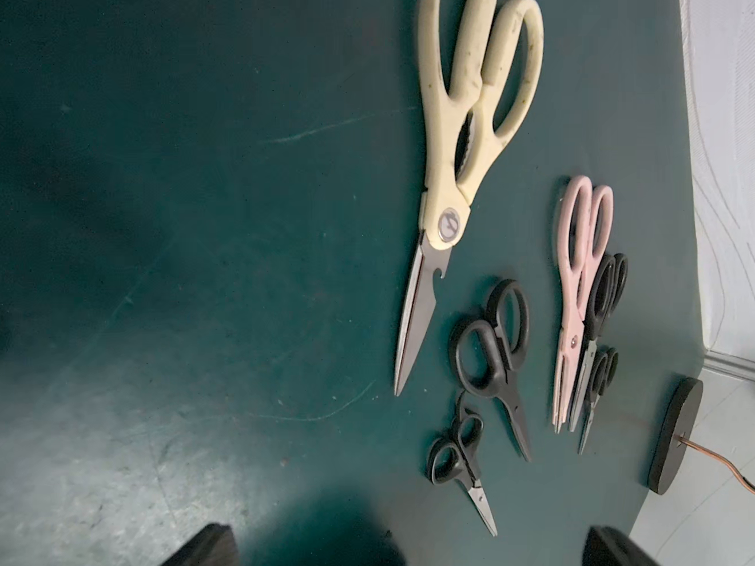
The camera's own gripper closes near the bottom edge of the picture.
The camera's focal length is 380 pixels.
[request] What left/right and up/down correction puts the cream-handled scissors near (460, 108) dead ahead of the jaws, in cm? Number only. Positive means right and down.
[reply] [+2.2, -9.5]
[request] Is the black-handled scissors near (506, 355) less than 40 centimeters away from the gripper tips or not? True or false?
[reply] true
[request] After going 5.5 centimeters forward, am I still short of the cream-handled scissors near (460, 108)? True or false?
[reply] true
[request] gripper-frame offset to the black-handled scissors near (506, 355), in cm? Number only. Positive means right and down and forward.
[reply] [+6.2, +3.8, +15.7]
